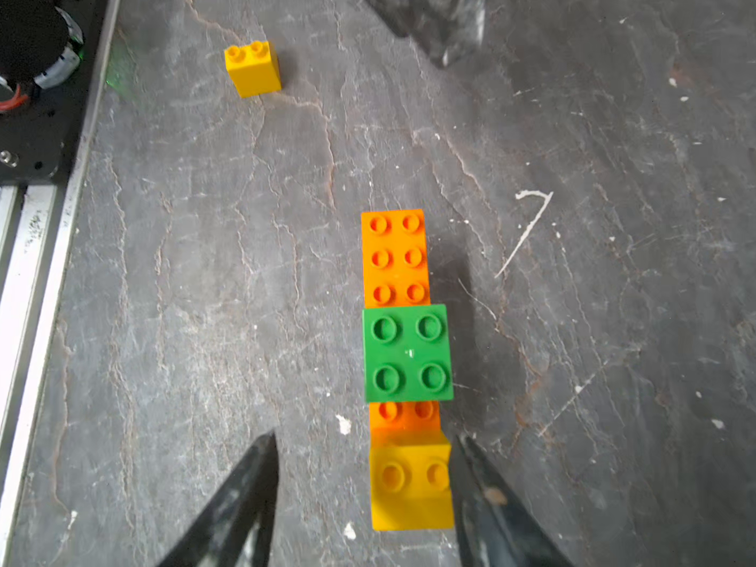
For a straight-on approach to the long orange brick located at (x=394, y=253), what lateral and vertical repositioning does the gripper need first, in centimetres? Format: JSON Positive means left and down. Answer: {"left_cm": -1.1, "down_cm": -0.6}
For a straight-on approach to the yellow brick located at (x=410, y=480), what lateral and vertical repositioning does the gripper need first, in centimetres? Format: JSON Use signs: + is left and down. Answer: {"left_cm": -1.4, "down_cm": 3.9}
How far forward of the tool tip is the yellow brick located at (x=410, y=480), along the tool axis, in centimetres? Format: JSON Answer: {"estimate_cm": 1.8}
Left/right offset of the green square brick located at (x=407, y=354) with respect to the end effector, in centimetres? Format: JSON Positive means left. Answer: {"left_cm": -1.3}
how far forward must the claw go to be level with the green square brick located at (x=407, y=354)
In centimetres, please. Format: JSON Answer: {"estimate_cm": 3.9}
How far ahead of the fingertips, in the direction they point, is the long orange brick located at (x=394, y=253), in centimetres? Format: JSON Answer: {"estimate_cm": 9.5}
